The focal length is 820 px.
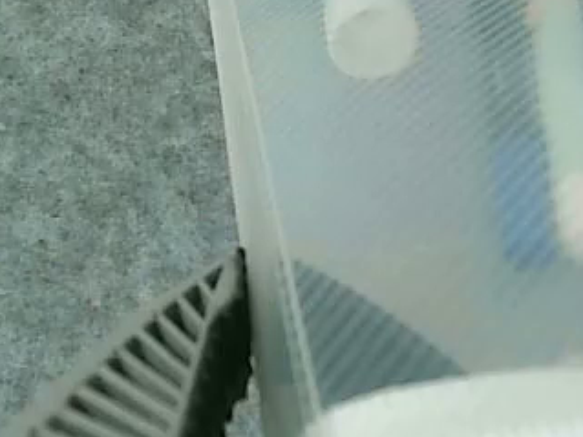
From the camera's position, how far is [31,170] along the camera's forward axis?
9.60 inches

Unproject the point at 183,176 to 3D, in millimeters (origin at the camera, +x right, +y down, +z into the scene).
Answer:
(-31, -12, 243)

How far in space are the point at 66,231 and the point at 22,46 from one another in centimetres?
5.5

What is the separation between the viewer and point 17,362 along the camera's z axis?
0.245m

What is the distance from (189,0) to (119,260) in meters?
0.079

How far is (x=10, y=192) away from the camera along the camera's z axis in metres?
0.244

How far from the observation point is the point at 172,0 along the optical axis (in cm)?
24.5

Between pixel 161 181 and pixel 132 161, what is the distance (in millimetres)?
10

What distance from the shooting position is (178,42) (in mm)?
244

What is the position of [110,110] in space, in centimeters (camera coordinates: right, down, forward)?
(-5.3, -3.2, 24.3)

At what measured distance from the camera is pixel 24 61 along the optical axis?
244 mm

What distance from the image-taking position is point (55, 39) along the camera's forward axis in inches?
9.62

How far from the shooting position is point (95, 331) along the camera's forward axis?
0.796 ft

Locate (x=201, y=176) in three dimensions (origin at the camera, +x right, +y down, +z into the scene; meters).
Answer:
(-0.026, -0.012, 0.243)

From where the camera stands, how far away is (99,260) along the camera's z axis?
0.243 metres
